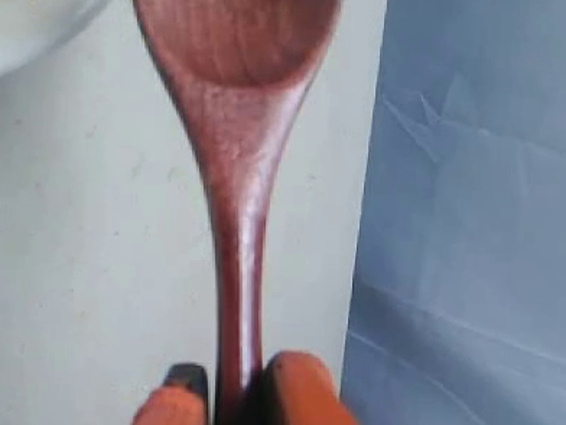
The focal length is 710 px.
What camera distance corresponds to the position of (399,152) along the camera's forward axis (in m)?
0.664

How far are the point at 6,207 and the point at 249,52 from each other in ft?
0.541

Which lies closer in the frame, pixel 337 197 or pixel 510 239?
pixel 337 197

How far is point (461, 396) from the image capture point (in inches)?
30.49

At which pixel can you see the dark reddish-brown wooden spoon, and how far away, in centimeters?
(238, 81), 11.6 centimeters

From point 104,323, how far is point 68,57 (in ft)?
0.447

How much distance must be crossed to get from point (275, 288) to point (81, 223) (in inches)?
8.56

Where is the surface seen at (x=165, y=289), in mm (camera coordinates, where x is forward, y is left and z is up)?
(368, 61, -40)

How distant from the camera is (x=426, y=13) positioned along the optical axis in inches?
22.82

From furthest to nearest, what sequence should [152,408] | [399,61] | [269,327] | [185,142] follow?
[399,61] → [269,327] → [185,142] → [152,408]

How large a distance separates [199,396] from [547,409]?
27.15 inches

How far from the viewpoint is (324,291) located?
0.574 m

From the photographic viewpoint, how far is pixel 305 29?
0.123 m

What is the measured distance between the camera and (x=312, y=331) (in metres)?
0.591

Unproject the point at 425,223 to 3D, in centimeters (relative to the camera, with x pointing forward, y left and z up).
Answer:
(68.8, -13.5, -1.0)

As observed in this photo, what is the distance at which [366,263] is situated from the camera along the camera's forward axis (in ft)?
2.488

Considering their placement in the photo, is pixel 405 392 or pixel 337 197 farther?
pixel 405 392

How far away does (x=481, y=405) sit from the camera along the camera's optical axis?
2.506 feet
